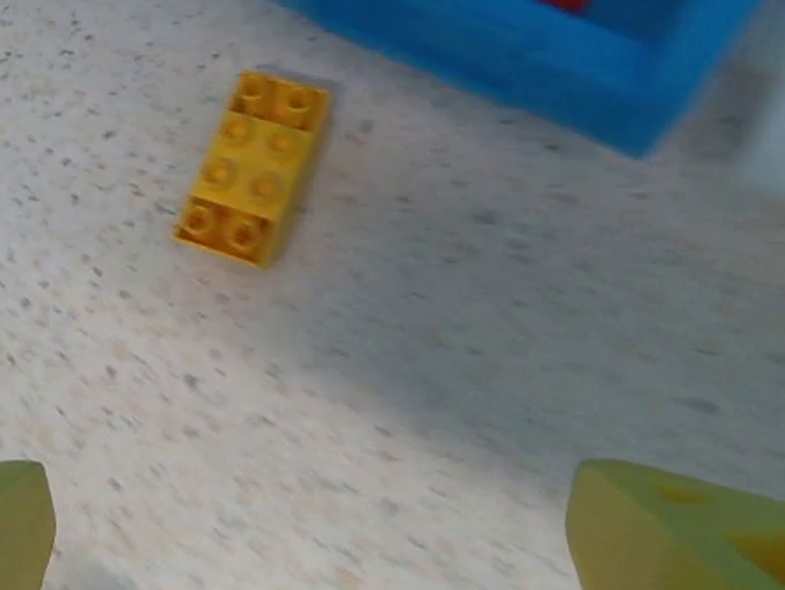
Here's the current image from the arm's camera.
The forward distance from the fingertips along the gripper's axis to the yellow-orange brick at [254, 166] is 141 mm.
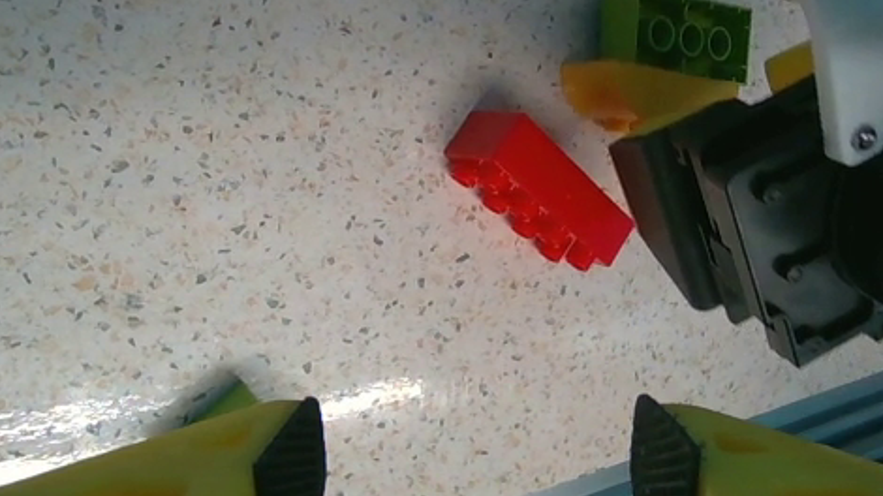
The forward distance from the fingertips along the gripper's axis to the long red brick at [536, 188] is 140 mm.
